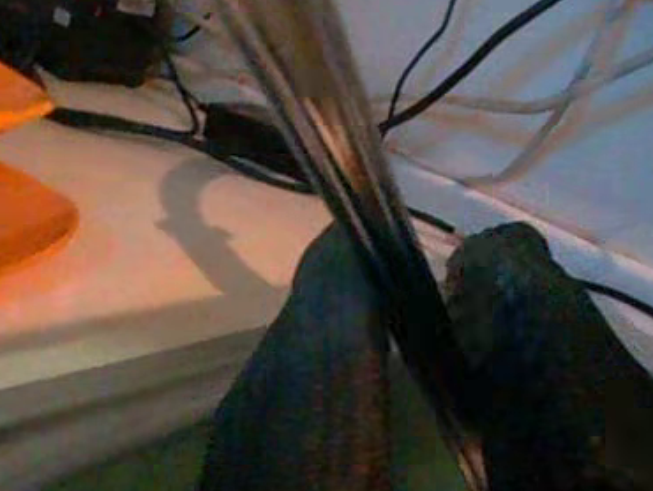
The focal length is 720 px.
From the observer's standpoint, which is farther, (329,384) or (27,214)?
(27,214)

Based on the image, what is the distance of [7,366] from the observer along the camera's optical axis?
0.823ft

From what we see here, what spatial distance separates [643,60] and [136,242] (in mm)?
283

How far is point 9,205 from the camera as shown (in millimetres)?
337

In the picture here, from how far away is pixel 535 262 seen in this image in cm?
8.2

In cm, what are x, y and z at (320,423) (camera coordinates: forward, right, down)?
(6.2, 0.0, 1.5)

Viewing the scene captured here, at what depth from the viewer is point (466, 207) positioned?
0.50 metres

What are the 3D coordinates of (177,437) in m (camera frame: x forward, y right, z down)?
(0.255, -0.052, 0.067)

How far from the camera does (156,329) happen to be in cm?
30.0

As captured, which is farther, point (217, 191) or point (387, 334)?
point (217, 191)

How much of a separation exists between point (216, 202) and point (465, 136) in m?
0.18

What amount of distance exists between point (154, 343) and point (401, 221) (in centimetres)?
22.9

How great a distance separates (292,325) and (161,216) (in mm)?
351

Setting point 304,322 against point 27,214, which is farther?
point 27,214

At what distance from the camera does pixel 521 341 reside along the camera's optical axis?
72 millimetres

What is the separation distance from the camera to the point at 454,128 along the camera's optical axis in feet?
1.65

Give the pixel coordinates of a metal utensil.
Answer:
(293, 34)

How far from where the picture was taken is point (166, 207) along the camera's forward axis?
429mm
